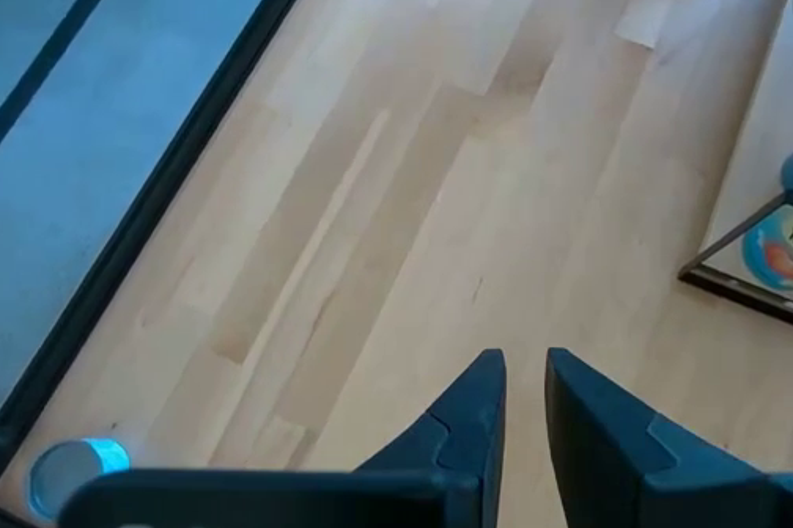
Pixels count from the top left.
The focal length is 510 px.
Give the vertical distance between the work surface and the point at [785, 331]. 0.0 cm
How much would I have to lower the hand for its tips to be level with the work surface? 35.1 cm
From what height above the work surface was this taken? 46.2 cm
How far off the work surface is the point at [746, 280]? 4.5 cm
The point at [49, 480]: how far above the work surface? 3.0 cm
